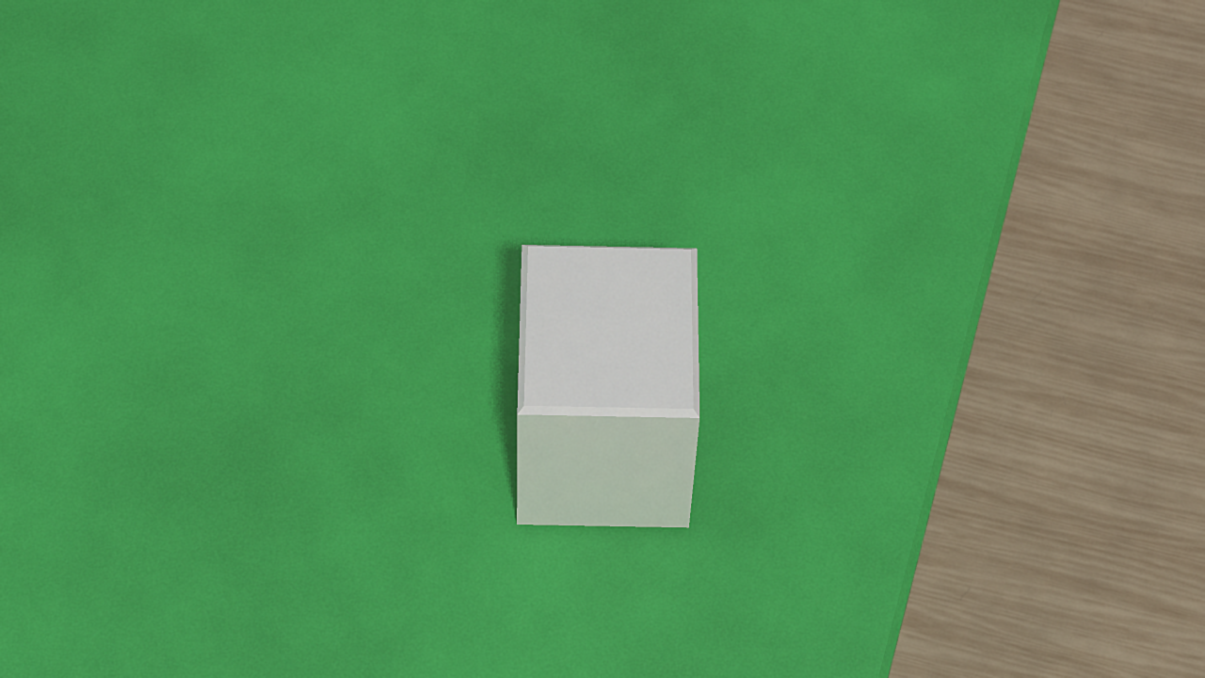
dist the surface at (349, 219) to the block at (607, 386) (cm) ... 12
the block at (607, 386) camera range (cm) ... 63
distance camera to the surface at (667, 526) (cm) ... 66
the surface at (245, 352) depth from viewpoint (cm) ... 69
